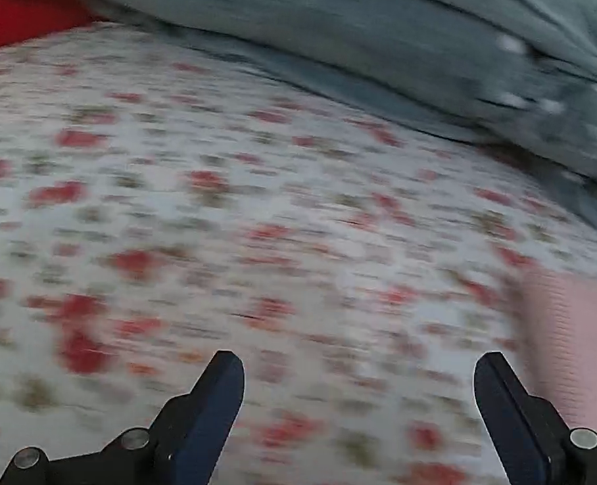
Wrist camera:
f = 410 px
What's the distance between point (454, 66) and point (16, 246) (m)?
Around 0.342 m, point to point.
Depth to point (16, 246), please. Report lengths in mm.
The camera is 170 mm from point (16, 246).
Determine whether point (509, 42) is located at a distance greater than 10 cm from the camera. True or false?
True.
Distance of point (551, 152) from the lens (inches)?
12.6 in or so.
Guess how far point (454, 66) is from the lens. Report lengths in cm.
Point (454, 66) sits about 30.5 cm away.
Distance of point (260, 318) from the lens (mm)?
I'd say 172 mm.
